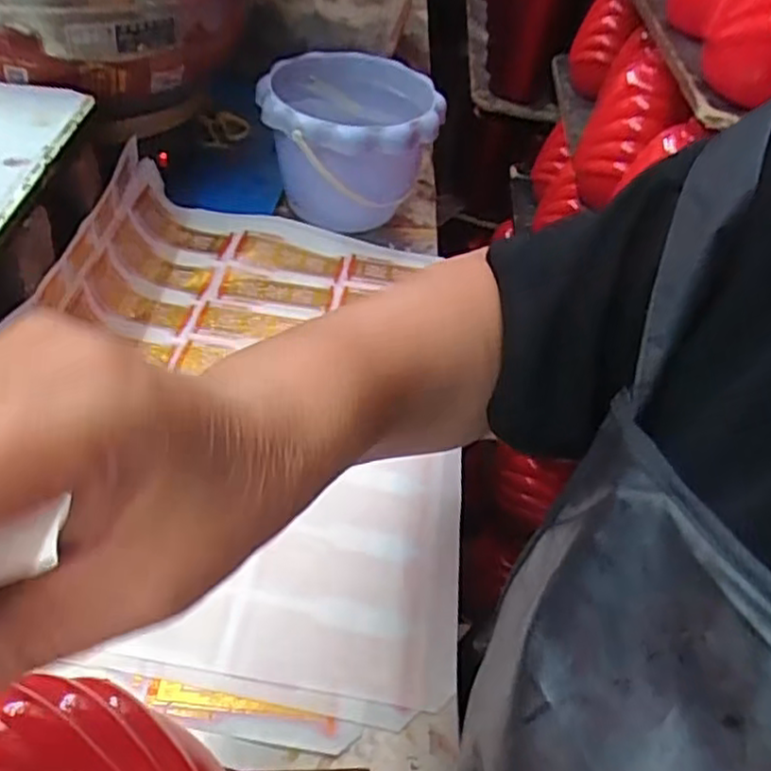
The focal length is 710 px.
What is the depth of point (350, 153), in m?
0.597
